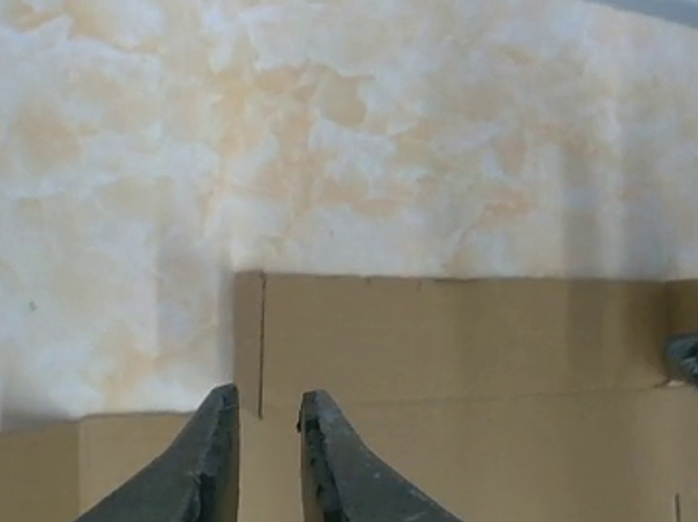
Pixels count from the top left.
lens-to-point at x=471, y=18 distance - 40 cm
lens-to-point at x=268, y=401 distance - 33 cm
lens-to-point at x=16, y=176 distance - 30 cm
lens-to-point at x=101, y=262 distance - 31 cm
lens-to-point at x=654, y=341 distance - 43 cm
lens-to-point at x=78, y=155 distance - 31 cm
